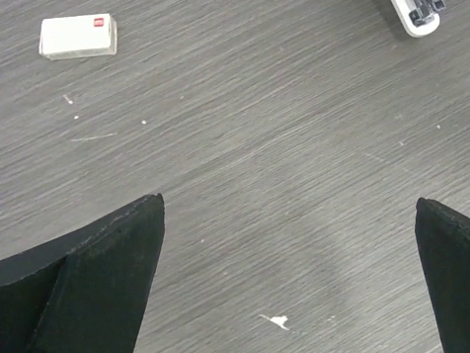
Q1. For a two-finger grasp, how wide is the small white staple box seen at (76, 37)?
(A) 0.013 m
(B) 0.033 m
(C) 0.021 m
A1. B

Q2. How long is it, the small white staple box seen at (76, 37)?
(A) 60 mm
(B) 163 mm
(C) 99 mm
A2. A

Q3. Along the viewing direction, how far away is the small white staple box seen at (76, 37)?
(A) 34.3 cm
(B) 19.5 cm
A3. A

